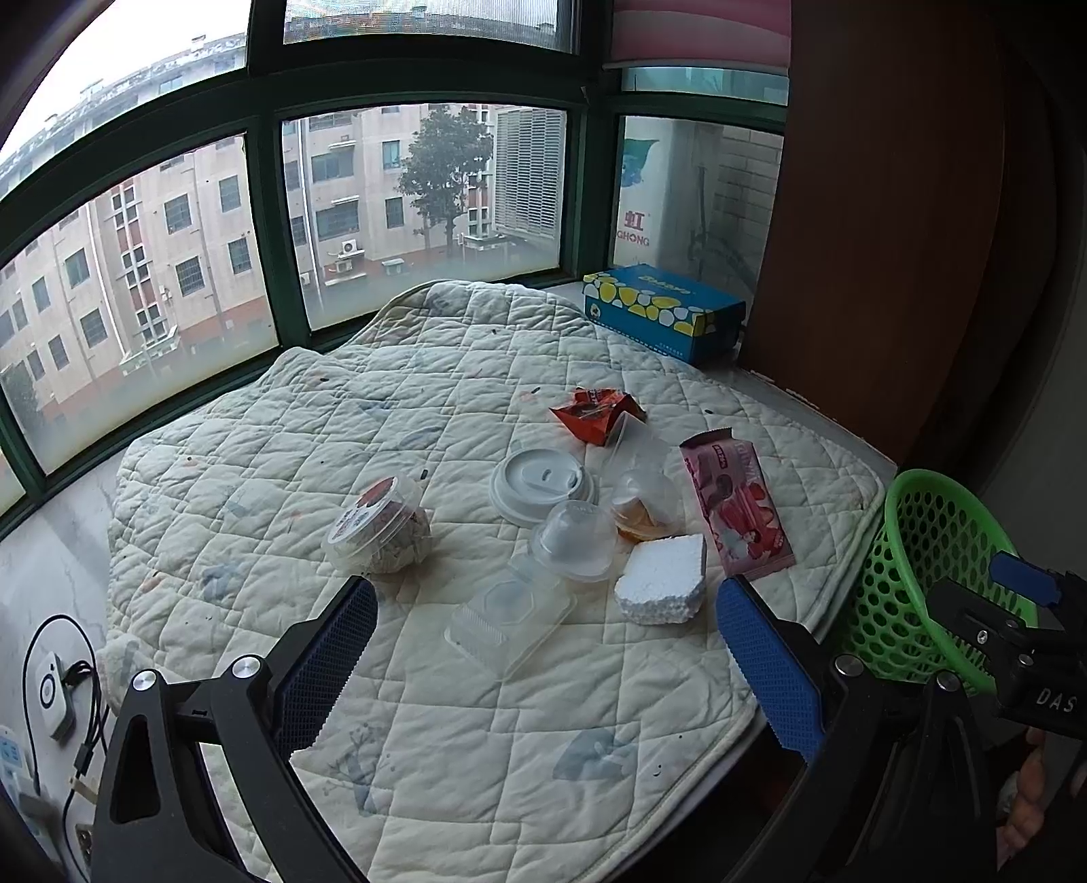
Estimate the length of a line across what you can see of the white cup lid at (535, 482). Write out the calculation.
Physical size ≈ 8.6 cm
Opposite edges: (494, 506), (576, 459)
Size in the image = √((576 − 494)² + (506 − 459)²) = 95 px
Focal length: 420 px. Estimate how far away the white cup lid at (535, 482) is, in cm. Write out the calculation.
Distance = focal length × physical size / size in the image = 420 × 8.6 / 95 = 38.0 cm
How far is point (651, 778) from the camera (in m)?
0.192
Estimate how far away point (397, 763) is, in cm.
19.6
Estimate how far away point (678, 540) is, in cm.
29.6
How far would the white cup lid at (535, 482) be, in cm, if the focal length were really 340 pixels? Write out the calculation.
Distance = focal length × physical size / size in the image = 340 × 8.6 / 95 = 30.8 cm
